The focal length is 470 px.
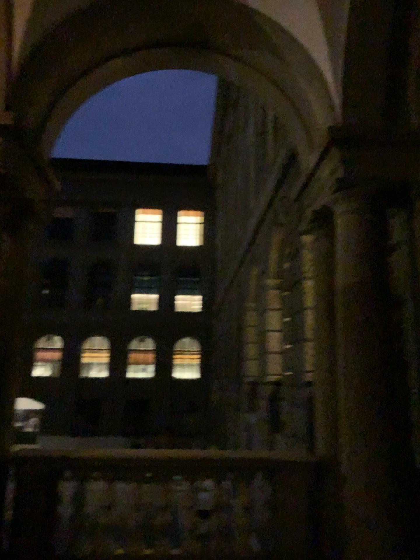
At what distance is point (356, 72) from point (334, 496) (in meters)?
3.40

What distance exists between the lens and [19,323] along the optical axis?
13.7ft

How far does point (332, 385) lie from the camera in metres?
3.77

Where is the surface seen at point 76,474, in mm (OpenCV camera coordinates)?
(-1074, 1626, 3795)

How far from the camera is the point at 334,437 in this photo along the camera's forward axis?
377cm

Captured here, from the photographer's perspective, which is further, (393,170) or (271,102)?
(271,102)

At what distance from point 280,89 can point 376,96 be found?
110 centimetres

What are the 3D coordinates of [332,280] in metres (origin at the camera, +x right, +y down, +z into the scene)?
(0.96, 0.05, 3.63)

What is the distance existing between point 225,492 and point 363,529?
1184 mm

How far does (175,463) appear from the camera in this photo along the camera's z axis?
3.81 m

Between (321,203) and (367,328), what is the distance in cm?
114

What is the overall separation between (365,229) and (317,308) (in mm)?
898

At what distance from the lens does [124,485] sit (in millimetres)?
3824

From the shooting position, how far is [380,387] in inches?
131

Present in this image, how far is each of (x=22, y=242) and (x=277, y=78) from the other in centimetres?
284

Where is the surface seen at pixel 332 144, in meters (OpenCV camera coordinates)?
(1.01, -1.06, 3.84)

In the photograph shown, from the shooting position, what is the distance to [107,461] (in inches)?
149

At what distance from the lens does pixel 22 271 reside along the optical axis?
423 centimetres

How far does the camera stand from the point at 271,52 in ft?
13.9
